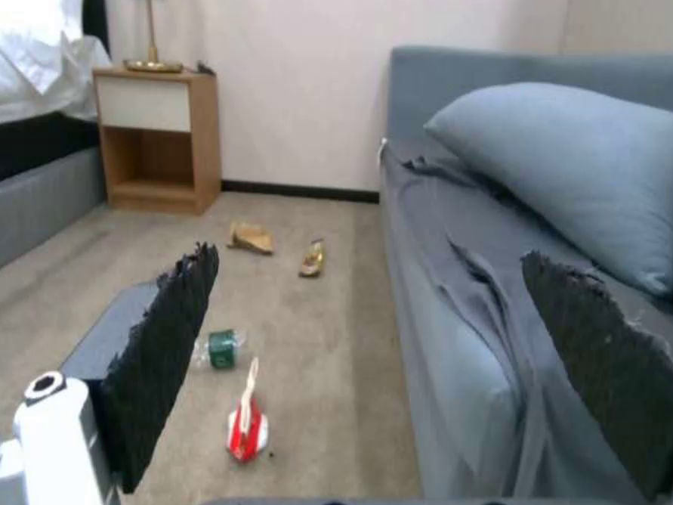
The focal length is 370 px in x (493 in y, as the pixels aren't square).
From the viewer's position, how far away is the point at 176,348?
8.6 centimetres

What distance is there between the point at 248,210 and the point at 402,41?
36.83 inches

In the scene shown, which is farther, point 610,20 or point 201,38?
point 201,38

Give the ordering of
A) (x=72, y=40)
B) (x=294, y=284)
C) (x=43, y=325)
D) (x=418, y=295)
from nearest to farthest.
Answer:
(x=418, y=295) < (x=43, y=325) < (x=294, y=284) < (x=72, y=40)

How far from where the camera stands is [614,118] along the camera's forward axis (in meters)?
0.747

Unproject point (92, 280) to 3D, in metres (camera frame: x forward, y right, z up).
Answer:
(1.145, -0.762, -0.067)

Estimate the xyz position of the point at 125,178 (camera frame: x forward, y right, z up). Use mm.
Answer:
(1689, -967, 256)

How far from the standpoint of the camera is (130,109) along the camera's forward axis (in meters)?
1.505

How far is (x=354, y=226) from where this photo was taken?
5.469 ft

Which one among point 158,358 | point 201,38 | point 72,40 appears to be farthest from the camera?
point 201,38

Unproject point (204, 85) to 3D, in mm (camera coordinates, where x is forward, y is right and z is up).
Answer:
(1637, -586, 554)

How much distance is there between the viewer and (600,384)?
0.291ft

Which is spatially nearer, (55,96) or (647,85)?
(647,85)

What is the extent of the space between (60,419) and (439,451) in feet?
1.917

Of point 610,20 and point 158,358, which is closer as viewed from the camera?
point 158,358

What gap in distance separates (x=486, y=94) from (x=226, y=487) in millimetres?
930

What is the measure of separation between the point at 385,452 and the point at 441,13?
4.973ft

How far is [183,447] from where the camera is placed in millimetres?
702

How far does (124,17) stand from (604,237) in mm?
2015

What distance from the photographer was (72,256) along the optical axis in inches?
49.37

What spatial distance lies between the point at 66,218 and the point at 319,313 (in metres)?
1.073

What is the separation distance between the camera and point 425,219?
2.555 feet

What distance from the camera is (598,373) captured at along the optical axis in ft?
0.291
